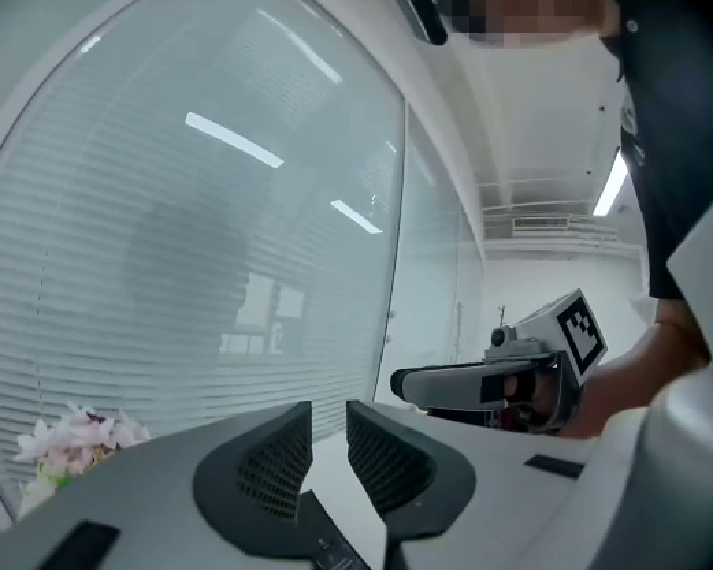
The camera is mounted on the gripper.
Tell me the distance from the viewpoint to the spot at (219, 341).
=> 34.0 centimeters
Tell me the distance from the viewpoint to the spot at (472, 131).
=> 182.4 centimeters
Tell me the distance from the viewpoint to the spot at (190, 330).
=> 29.8 centimeters
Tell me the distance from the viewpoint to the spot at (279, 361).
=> 44.6 centimeters
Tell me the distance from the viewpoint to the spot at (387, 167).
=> 78.4 centimeters
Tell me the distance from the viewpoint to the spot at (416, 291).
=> 96.1 centimeters
